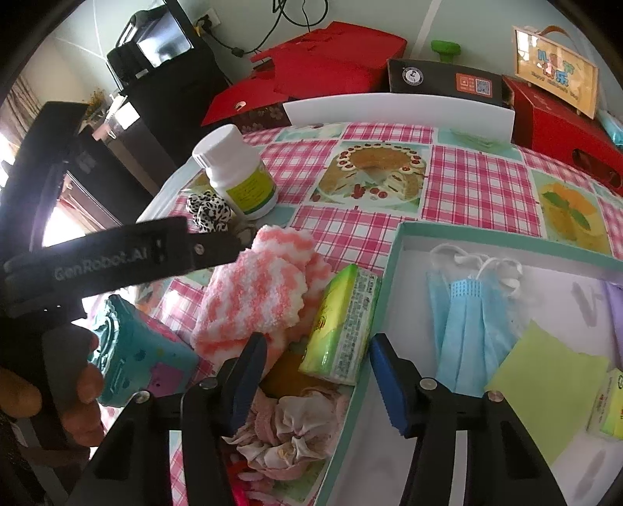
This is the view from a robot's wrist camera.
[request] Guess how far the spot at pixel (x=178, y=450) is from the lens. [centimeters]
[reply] Its depth is about 14.4 cm.
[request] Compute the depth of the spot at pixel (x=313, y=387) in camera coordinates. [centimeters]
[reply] 14.1 cm, roughly.
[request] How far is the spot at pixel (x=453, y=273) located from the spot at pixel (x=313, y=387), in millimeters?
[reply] Estimated: 123 mm.
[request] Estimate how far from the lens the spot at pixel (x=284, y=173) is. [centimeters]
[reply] It's 28.4 cm away.
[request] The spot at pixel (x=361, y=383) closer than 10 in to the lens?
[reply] Yes
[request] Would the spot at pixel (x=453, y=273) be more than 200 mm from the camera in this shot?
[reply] No
